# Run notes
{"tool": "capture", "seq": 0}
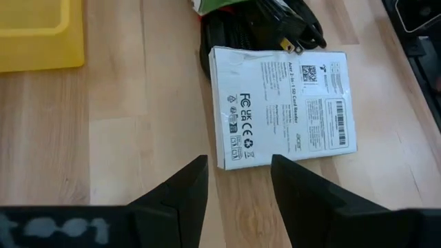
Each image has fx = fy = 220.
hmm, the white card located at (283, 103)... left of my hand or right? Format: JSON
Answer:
{"estimate": "right"}
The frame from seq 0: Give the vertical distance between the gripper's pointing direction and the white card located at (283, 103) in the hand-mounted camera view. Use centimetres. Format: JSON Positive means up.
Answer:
{"up_cm": 1.4}
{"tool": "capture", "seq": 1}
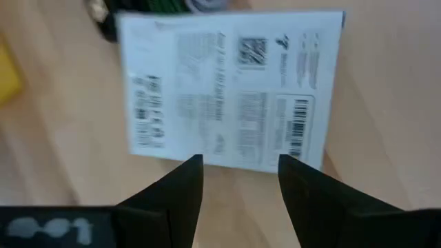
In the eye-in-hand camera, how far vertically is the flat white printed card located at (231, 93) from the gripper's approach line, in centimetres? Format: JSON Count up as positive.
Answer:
{"up_cm": 3.1}
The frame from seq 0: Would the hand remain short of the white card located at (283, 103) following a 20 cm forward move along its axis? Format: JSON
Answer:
{"estimate": false}
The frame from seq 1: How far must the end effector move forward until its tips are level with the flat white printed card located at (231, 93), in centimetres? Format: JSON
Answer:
{"estimate_cm": 2.0}
